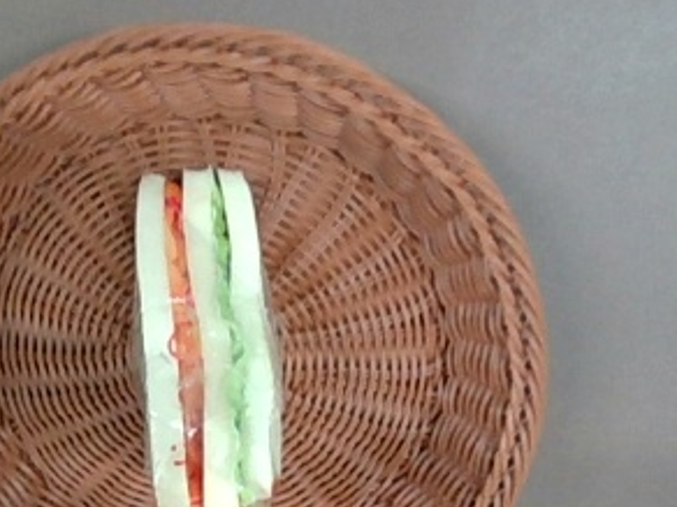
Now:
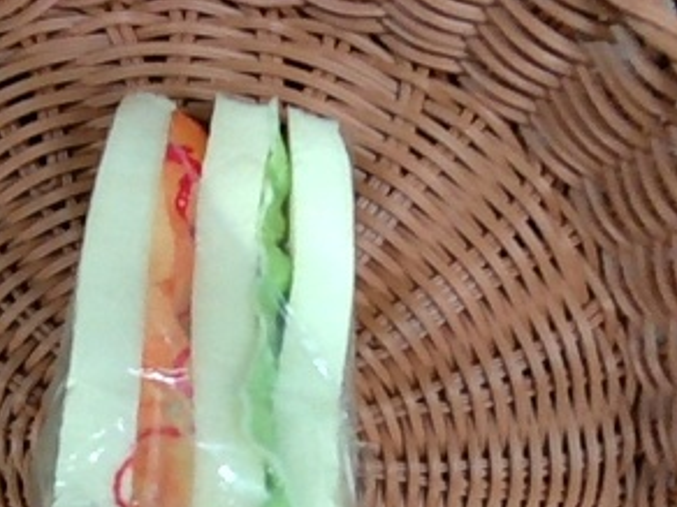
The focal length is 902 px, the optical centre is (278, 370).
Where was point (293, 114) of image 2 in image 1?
[220, 172]
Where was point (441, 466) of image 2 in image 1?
[334, 329]
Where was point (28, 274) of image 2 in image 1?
[110, 271]
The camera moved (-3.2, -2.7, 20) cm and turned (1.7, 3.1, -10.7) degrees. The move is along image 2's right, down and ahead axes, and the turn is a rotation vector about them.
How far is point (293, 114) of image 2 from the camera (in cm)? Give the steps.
Match in image 1: (220, 172)
Lens distortion: small
Corrected for the turn = (220, 172) rotated by (-1.7, -3.1, 10.7) degrees = (207, 187)
Parallax in x = 207 - 293 = -86 px
Pixels from centre = 207 - 278 = -71 px
Depth = (focal length * move right - pixels from centre * move ahead) / parallax = (902 * (-3.2) - (-71) * 20) / (-86) = (-2886.4 - (-1420)) / (-86) = -1466.4 / (-86) = 17.1 cm
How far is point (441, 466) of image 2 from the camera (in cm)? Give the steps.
Match in image 1: (334, 329)
Lens distortion: small
Corrected for the turn = (334, 329) rotated by (-1.7, -3.1, 10.7) degrees = (290, 362)
Parallax in x = 290 - 441 = -151 px
Pixels from centre = 290 - 278 = 12 px
Depth = (focal length * move right - pixels from centre * move ahead) / parallax = (902 * (-3.2) - 12 * 20) / (-151) = (-2886.4 - 240) / (-151) = -3126.4 / (-151) = 20.7 cm
